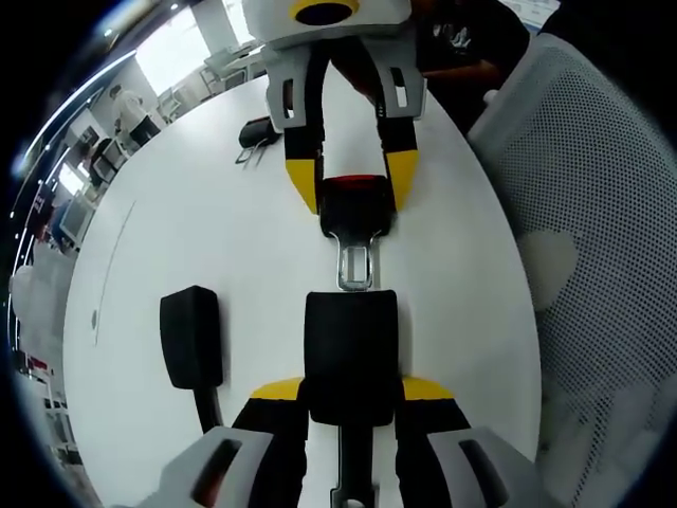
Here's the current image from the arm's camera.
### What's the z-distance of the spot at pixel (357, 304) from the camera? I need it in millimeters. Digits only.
111

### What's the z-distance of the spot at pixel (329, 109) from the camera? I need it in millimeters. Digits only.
241

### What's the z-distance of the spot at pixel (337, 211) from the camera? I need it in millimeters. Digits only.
147

